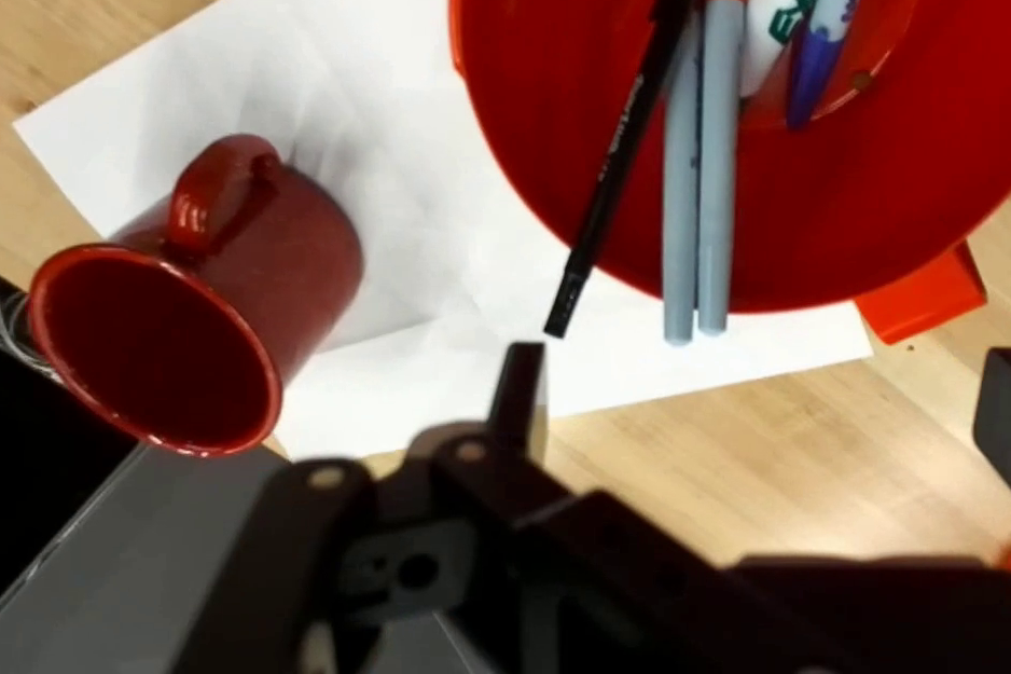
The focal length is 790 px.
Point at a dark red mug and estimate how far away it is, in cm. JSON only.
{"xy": [185, 311], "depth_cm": 32.1}
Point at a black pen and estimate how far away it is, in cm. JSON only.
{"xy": [650, 77], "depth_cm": 20.3}
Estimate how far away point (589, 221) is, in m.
0.204
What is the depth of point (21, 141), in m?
0.334
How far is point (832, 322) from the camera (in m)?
0.296
